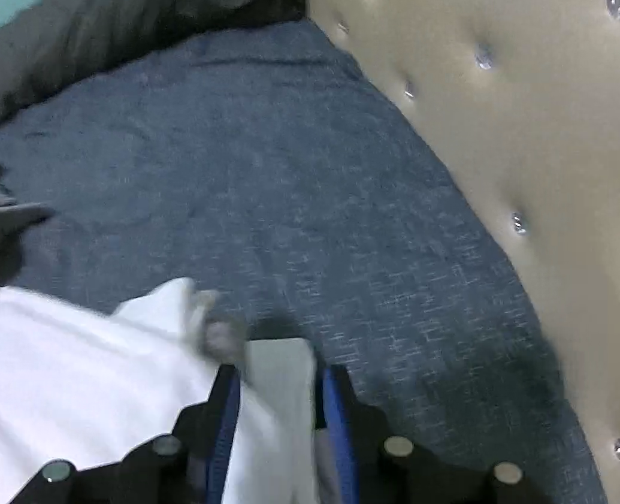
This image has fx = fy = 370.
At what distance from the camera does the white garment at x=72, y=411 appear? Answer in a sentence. The estimated depth of the white garment at x=72, y=411 from the camera is 12.8 centimetres.
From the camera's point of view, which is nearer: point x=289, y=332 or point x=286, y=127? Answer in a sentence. Of point x=289, y=332 and point x=286, y=127, nearest the camera position is point x=289, y=332.
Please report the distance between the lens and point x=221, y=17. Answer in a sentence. In this image, the depth of point x=221, y=17 is roughly 53.3 centimetres.
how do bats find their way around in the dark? most bats use echolocation, making sounds and listening for the echoes.
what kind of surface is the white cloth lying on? it's lying on a dark blue-grey fabric surface that looks like a bed.
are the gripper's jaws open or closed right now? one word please open
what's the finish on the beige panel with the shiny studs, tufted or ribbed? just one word tufted
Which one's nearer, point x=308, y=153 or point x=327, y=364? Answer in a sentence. In this photo, of point x=308, y=153 and point x=327, y=364, the one closer to the camera is point x=327, y=364.
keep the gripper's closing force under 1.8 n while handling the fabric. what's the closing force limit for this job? under 1.8 n
